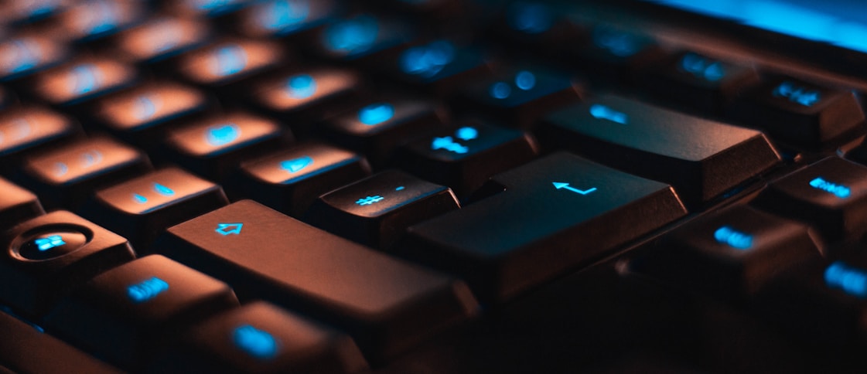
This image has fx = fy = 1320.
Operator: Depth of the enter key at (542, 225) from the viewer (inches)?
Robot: Approximately 6.5 inches
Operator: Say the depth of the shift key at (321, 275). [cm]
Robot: Approximately 15.9 centimeters
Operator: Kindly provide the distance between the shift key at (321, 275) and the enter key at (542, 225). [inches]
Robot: Approximately 1.1 inches
